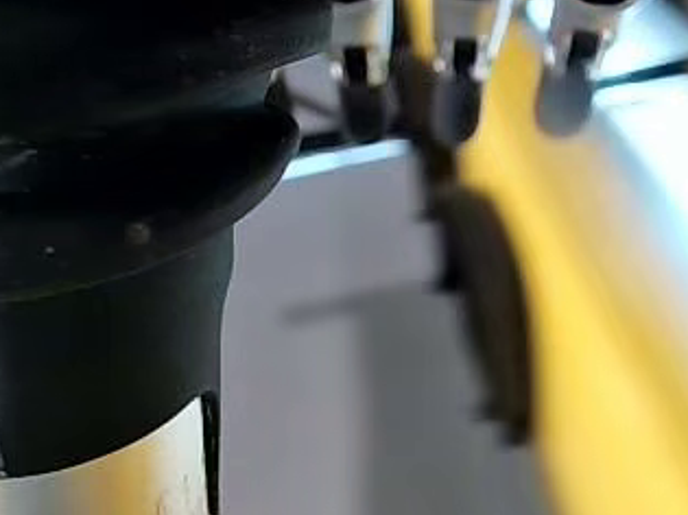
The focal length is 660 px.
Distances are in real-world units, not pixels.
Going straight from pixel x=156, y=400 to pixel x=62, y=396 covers 1 cm.
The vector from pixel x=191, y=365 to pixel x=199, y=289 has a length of 1 cm.
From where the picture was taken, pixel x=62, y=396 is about 7 cm away.
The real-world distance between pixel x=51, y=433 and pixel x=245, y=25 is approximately 5 cm.
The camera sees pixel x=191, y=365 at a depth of 8 cm.
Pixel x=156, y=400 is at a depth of 8 cm.
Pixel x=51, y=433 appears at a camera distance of 7 cm.
